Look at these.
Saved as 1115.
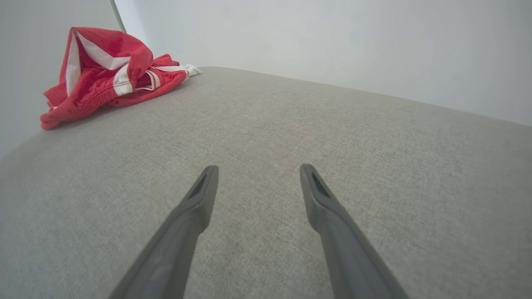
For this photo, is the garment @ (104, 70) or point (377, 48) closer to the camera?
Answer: It's the garment @ (104, 70).
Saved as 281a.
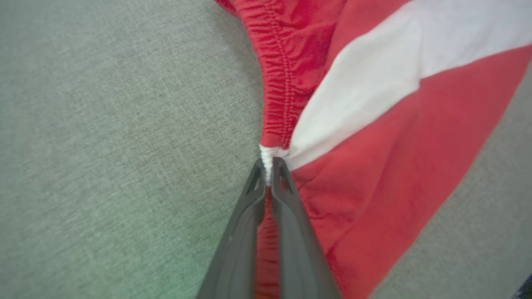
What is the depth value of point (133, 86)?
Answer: Maybe 4.6 inches.
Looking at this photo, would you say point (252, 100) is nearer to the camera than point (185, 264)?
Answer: No.
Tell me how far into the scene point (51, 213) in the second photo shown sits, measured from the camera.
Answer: It's roughly 3.8 inches from the lens.
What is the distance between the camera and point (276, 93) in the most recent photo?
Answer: About 4.2 inches.
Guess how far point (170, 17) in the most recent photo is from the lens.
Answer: It's about 5.2 inches away.
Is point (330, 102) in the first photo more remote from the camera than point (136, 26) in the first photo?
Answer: No.
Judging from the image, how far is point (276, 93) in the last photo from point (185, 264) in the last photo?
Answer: Best guess: 3.8 inches.
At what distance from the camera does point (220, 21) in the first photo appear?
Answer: Close to 25.6 inches.
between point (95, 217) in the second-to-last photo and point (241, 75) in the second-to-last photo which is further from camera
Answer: That would be point (241, 75) in the second-to-last photo.
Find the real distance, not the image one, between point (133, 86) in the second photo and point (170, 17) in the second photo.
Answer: About 2.2 inches apart.
